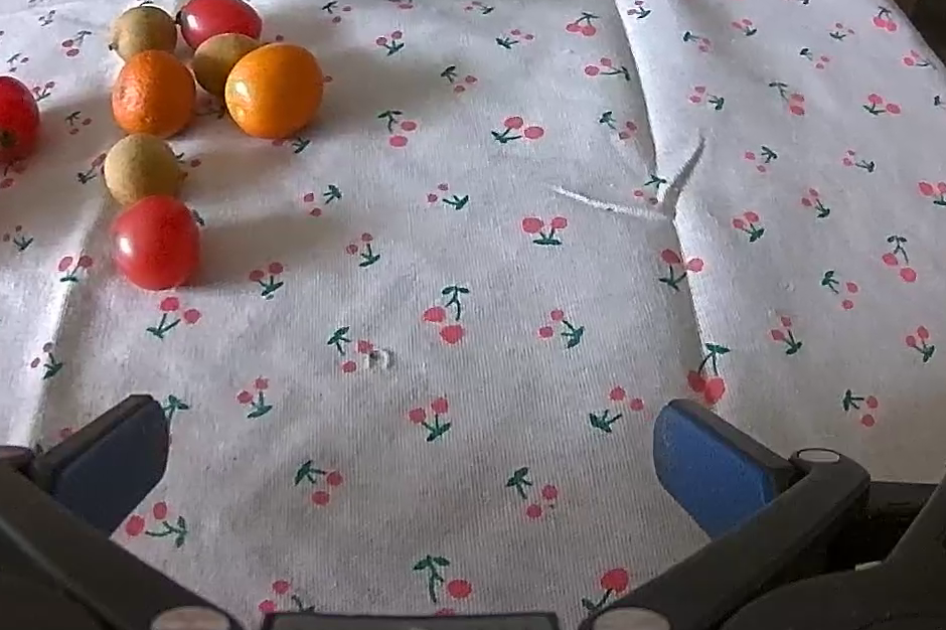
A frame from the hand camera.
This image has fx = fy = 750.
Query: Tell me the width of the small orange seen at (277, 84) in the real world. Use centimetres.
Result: 3.6 cm.
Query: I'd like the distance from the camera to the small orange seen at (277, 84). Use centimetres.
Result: 25.4 cm.
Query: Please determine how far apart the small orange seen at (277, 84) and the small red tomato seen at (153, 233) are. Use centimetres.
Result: 7.0 cm.
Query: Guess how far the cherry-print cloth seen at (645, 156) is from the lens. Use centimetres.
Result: 25.0 cm.
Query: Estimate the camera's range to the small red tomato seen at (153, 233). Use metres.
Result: 0.218 m.
